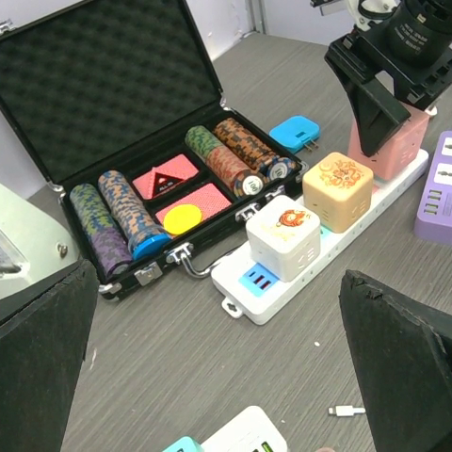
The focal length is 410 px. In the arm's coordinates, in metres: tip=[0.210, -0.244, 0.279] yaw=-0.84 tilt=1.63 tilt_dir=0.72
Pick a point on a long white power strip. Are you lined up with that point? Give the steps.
Long white power strip: at (258, 294)
Where the gripper would land if lowered straight down: below the picture
Gap right in the picture ≈ -0.015 m
Gap up in the picture ≈ 0.150 m
Picture right, in the arm's axes = (cos(yaw), sin(yaw)) = (cos(-0.84), sin(-0.84)) = (0.667, -0.745)
Picture up, in the arm's axes = (-sin(yaw), cos(yaw)) = (0.745, 0.667)
Move = gap right × picture right + gap up × picture up = -0.015 × (0.667, -0.745) + 0.150 × (0.745, 0.667) = (0.102, 0.111) m
New position = tip + move = (0.210, -0.244) + (0.102, 0.111) = (0.312, -0.133) m
Distance to move = √(0.102² + 0.111²) = 0.151 m
Lined up (within 0.02 m)? 0.151 ≥ 0.02, so no
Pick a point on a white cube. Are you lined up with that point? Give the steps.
White cube: at (283, 228)
Where the gripper would land if lowered straight down: below the picture
Gap right in the picture ≈ 0.022 m
Gap up in the picture ≈ 0.180 m
Picture right, in the arm's axes = (cos(yaw), sin(yaw)) = (cos(-0.84), sin(-0.84)) = (0.667, -0.745)
Picture up, in the arm's axes = (-sin(yaw), cos(yaw)) = (0.745, 0.667)
Move = gap right × picture right + gap up × picture up = 0.022 × (0.667, -0.745) + 0.180 × (0.745, 0.667) = (0.149, 0.104) m
New position = tip + move = (0.210, -0.244) + (0.149, 0.104) = (0.359, -0.140) m
Distance to move = √(0.149² + 0.104²) = 0.182 m
Lined up (within 0.02 m)? 0.182 ≥ 0.02, so no
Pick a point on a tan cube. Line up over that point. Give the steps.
Tan cube: at (339, 181)
Where the gripper would land if lowered straight down: below the picture
Gap right in the picture ≈ 0.084 m
Gap up in the picture ≈ 0.231 m
Picture right, in the arm's axes = (cos(yaw), sin(yaw)) = (cos(-0.84), sin(-0.84)) = (0.667, -0.745)
Picture up, in the arm's axes = (-sin(yaw), cos(yaw)) = (0.745, 0.667)
Move = gap right × picture right + gap up × picture up = 0.084 × (0.667, -0.745) + 0.231 × (0.745, 0.667) = (0.228, 0.091) m
New position = tip + move = (0.210, -0.244) + (0.228, 0.091) = (0.438, -0.153) m
Distance to move = √(0.228² + 0.091²) = 0.245 m
Lined up before moving (within 0.02 m)? 0.245 ≥ 0.02, so no
